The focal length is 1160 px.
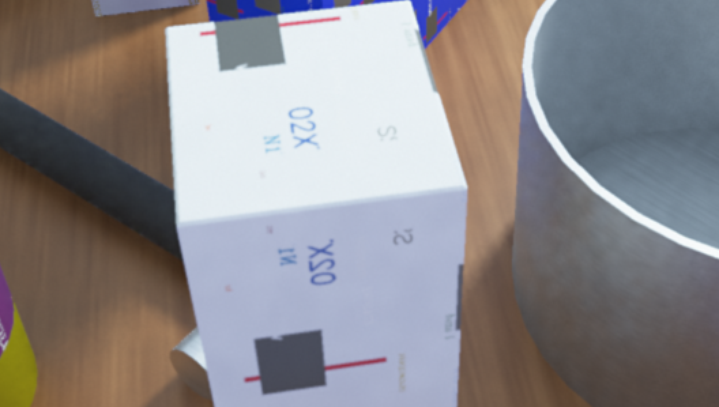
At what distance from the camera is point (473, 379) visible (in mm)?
476

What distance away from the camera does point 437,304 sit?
29.7 centimetres

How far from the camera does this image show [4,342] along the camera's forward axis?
1.457ft

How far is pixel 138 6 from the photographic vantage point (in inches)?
25.75

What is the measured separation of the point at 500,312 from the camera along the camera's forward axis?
50.0 centimetres

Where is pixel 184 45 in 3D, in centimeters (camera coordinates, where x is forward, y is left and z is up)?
(30.7, 4.6, 4.2)

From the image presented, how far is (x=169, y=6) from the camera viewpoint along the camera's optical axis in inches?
25.89

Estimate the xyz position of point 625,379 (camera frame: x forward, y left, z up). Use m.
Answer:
(0.436, -0.100, -0.066)

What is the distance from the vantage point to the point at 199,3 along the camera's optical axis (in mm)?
659

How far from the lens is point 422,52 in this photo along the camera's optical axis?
11.91 inches

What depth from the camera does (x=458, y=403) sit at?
46.8 centimetres

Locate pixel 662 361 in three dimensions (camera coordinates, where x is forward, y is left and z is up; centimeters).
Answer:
(41.6, -10.9, -5.7)
